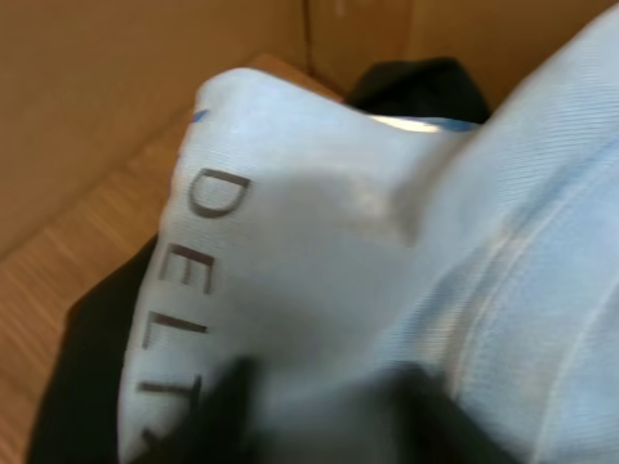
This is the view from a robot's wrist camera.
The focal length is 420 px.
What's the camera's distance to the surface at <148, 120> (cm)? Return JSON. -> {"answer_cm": 29.3}
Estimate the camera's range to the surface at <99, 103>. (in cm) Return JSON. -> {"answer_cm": 25.8}
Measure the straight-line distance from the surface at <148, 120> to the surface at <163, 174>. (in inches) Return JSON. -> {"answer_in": 1.5}
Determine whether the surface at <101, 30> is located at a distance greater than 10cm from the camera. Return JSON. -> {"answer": true}
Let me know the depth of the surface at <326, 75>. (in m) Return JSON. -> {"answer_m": 0.342}
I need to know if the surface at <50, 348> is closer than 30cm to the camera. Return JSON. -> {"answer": true}
